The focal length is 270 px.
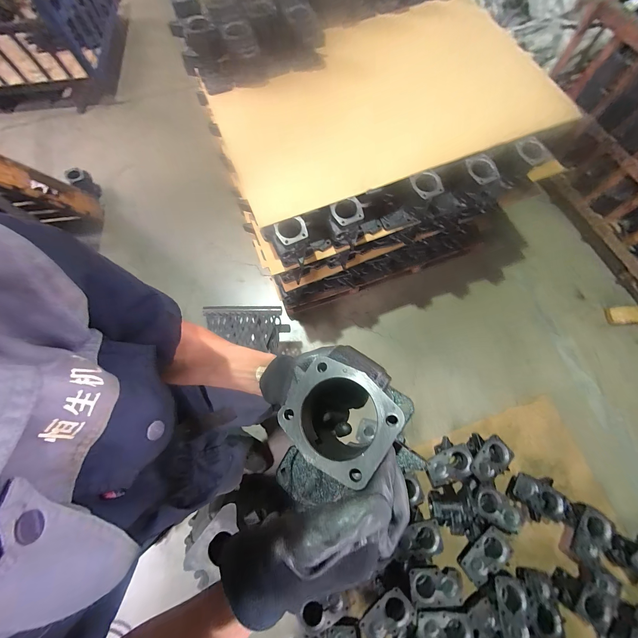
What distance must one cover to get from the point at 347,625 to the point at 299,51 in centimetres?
200.8

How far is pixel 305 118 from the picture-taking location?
1196 millimetres

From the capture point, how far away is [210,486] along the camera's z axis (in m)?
0.436

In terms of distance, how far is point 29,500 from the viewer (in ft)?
0.470

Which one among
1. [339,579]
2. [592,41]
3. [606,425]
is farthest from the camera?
[592,41]

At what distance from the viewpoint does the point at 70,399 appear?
175 millimetres

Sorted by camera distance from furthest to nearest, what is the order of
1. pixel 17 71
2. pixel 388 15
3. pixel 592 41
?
pixel 17 71 → pixel 592 41 → pixel 388 15

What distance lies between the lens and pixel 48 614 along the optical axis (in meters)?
0.137

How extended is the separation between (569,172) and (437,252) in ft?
2.581

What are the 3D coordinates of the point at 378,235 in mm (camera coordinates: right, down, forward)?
(208, -293, 940)

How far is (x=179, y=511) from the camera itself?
0.383 metres

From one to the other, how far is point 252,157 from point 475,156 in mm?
1034

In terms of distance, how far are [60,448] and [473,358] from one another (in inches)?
57.65

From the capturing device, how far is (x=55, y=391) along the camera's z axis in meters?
0.166

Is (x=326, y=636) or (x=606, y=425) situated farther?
(x=606, y=425)

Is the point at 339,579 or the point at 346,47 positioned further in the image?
the point at 346,47

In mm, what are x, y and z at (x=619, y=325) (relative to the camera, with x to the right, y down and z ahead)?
(1481, 33, 1319)

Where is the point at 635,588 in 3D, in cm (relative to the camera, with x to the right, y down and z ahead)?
(119.9, 102.1, 101.4)

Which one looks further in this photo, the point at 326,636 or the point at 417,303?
the point at 417,303

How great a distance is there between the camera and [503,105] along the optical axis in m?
1.270

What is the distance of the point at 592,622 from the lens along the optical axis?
95.3cm

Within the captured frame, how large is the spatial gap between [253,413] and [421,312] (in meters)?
0.973

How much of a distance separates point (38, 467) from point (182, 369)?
7.85 inches
